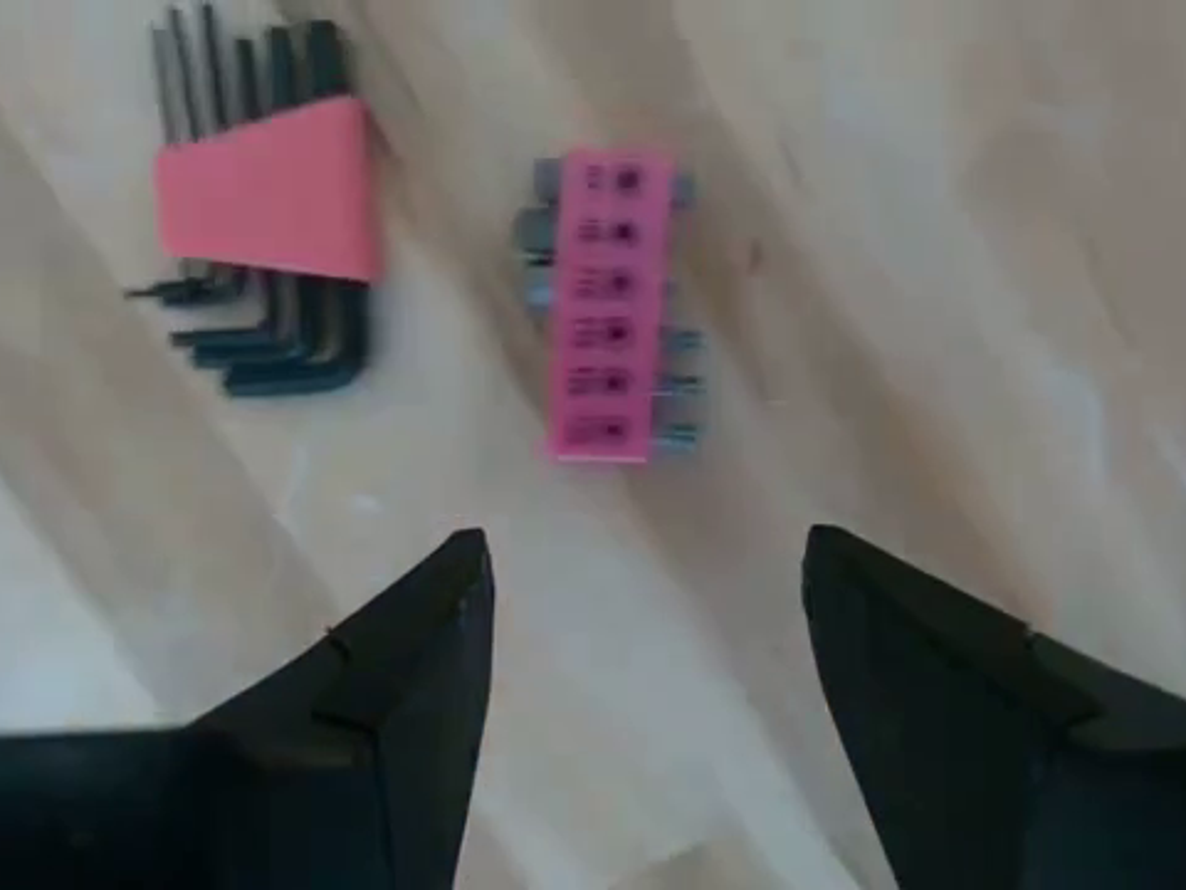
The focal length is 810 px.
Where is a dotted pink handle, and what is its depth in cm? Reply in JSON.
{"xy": [614, 236], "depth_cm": 12.6}
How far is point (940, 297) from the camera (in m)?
0.128
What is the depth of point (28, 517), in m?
0.148
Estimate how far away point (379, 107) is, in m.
0.131
